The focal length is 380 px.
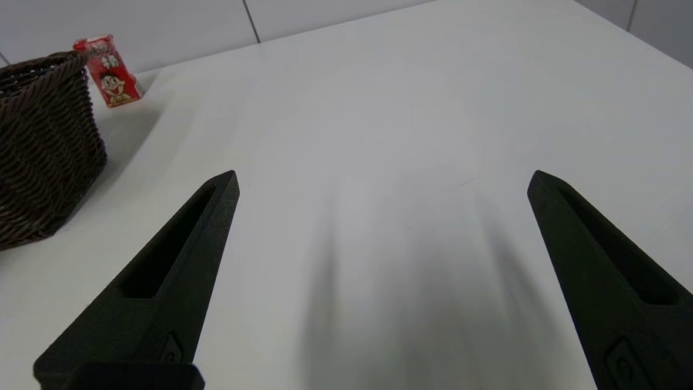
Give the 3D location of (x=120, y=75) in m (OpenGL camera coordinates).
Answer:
(-0.299, 0.158, -0.500)

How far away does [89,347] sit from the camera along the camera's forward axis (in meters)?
0.066

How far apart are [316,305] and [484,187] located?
0.419 ft

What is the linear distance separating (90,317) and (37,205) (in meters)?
0.300

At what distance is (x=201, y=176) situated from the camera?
33.1cm

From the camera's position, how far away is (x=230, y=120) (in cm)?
40.5

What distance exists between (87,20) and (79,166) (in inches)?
13.39

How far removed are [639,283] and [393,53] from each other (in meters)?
0.408

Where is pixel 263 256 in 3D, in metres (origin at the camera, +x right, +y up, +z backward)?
(-0.052, -0.039, -0.237)

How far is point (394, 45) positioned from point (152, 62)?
39.2cm

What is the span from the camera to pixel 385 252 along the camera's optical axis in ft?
0.716

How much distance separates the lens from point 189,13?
0.560m

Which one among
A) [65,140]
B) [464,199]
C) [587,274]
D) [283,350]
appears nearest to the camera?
[587,274]

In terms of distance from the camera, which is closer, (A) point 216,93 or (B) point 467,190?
(B) point 467,190

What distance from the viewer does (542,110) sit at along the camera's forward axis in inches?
11.49

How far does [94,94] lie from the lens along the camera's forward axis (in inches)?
23.13

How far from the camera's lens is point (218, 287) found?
22.5 centimetres

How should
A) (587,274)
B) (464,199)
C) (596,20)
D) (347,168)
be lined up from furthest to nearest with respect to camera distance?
(596,20) → (347,168) → (464,199) → (587,274)

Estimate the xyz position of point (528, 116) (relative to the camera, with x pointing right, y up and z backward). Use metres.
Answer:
(0.139, 0.060, -0.289)

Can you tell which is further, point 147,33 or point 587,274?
point 147,33

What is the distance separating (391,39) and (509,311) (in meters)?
0.403

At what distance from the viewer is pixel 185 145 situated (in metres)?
0.385

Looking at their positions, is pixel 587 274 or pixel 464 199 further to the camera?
pixel 464 199
